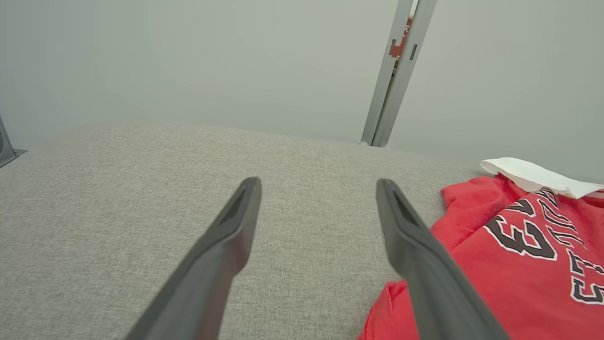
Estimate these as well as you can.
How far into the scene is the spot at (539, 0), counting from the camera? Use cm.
About 59.3 centimetres.
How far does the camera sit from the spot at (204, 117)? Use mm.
It's 740 millimetres away.
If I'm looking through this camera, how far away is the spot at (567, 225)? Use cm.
Roughly 30.2 centimetres.
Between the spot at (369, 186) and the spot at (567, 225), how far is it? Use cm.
That's roughly 22.4 centimetres.
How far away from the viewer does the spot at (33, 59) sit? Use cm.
It's about 66.5 centimetres away.
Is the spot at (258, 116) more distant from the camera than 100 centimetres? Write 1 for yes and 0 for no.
0
